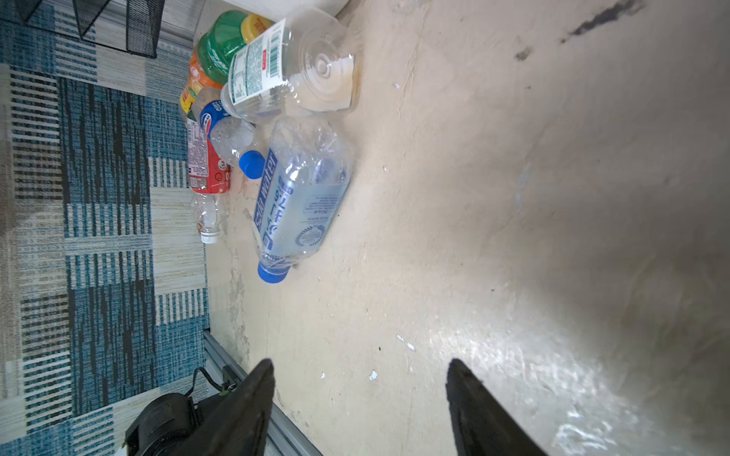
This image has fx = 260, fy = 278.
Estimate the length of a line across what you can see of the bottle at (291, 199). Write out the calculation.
Physical size ≈ 6.5 cm
Edge pixels: (259, 192), (336, 209)
Size in the image = √((336 - 259)² + (209 - 192)²) = 79 px
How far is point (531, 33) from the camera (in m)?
0.118
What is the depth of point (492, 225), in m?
0.134
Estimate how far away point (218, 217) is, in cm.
50.2
